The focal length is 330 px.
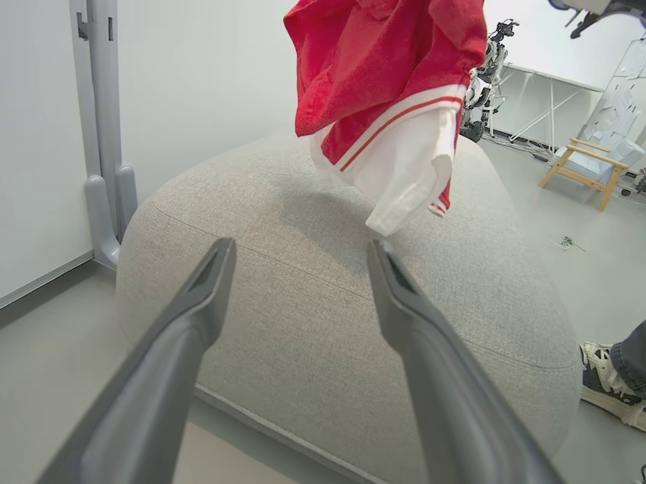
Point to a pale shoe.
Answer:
(616,399)

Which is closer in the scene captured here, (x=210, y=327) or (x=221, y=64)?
(x=210, y=327)

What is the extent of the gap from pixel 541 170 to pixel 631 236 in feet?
3.49

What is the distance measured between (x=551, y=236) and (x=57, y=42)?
2139mm

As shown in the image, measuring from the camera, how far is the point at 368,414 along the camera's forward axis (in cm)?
33.7

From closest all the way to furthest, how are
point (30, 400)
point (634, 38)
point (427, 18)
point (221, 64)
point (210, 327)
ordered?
point (210, 327) → point (427, 18) → point (30, 400) → point (221, 64) → point (634, 38)

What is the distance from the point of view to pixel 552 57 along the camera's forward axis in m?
2.92

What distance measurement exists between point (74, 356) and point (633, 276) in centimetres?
221.4

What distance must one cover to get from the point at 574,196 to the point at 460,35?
9.768ft

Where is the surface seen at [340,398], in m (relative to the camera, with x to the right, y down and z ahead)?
(0.017, 0.159, 0.340)

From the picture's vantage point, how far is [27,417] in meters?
0.41

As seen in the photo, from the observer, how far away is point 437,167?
10.79 inches

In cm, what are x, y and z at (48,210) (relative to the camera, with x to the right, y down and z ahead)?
(-45.6, -5.1, 49.3)

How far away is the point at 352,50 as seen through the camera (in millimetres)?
272

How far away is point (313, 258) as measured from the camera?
0.34m

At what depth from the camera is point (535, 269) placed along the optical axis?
421 mm

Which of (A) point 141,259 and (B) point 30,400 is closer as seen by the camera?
(A) point 141,259

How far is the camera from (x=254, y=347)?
34.7 cm
